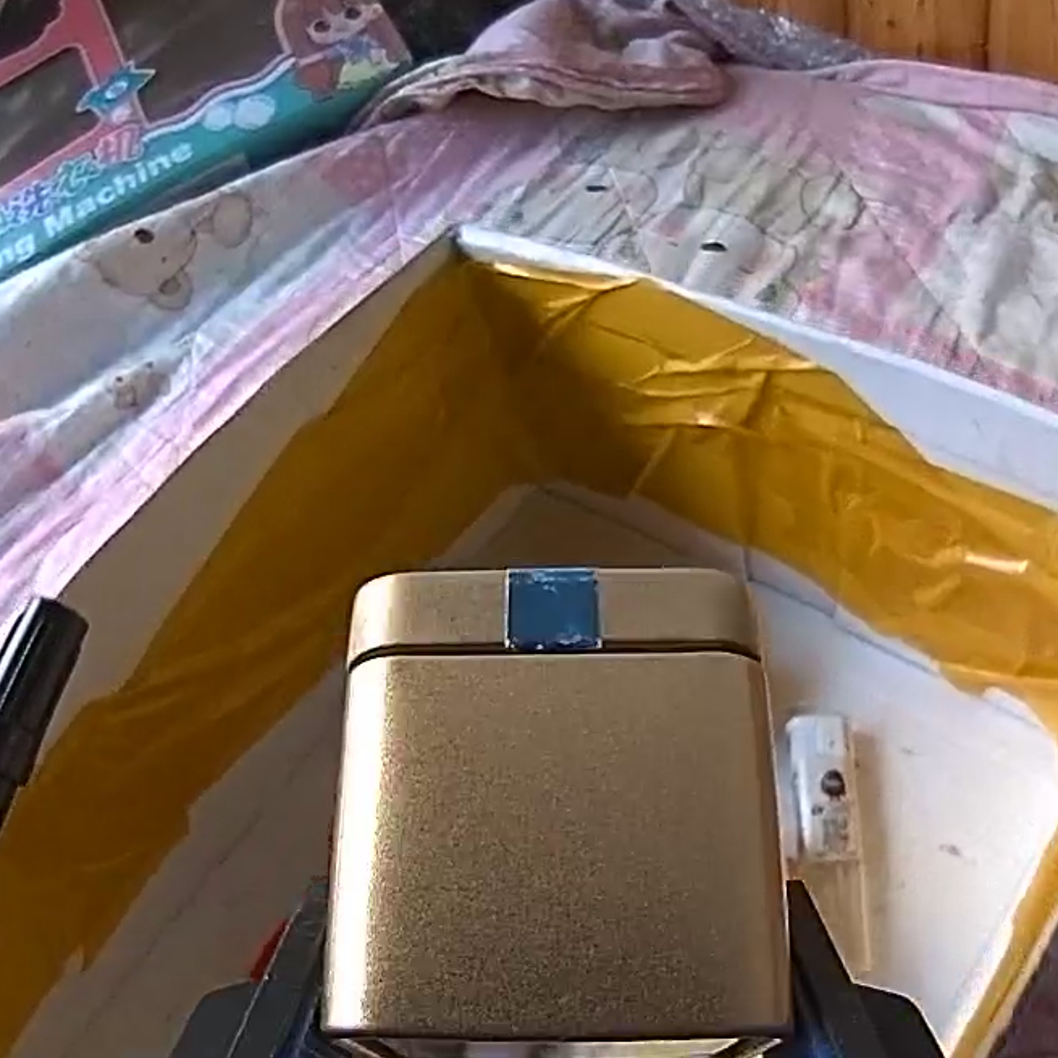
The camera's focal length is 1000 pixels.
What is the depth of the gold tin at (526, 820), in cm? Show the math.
Real size ≈ 4.5 cm
Opposite edges: (334, 825), (777, 814)
Size in the image = sqrt((777 - 334)^2 + (825 - 814)^2) = 443 px
Depth = focal length * real size / size in the image = 1000 * 4.5 / 443 = 10.2 cm
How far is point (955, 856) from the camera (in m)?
0.269
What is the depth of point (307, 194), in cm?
49.9
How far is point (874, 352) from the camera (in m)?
0.218
